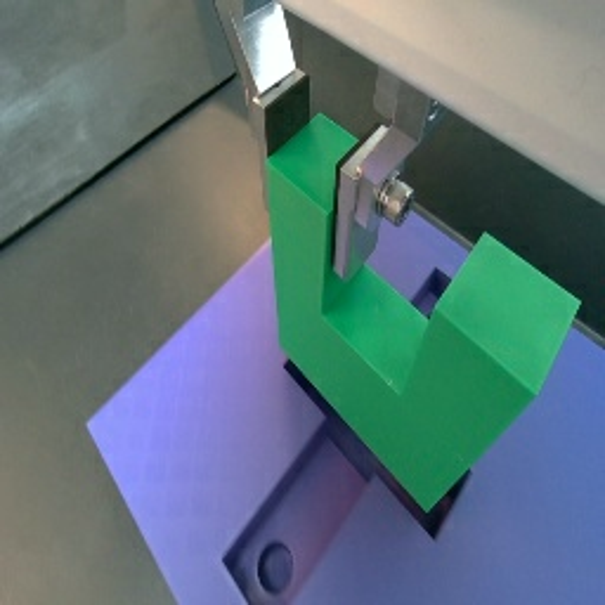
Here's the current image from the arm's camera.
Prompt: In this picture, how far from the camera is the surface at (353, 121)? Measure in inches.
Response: 14.9 inches

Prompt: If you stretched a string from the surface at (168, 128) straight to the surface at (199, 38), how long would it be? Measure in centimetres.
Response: 9.3 centimetres

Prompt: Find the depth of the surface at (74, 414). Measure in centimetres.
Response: 27.1 centimetres

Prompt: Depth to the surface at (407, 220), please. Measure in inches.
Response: 10.4 inches

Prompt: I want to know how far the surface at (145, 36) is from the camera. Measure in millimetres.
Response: 410 millimetres

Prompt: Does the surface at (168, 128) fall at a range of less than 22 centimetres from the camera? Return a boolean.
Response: false

